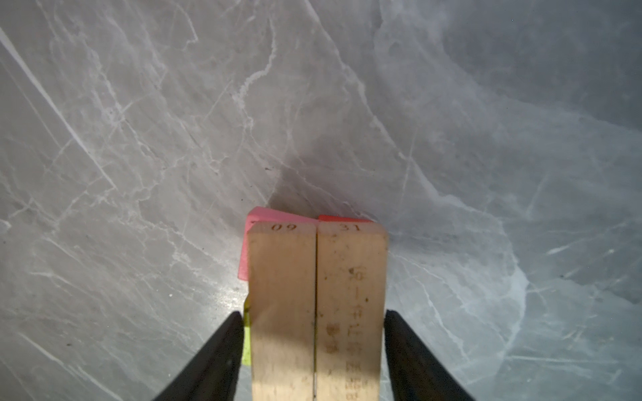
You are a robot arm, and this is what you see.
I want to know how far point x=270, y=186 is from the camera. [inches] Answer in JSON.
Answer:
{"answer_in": 4.8}
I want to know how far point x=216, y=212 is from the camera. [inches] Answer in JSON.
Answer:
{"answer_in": 4.9}
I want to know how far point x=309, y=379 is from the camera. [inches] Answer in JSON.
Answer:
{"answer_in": 3.4}
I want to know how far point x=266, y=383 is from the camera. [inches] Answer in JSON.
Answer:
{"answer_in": 3.4}
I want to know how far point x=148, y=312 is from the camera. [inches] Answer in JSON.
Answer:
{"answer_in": 5.3}
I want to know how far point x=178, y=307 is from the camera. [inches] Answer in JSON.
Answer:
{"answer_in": 5.3}
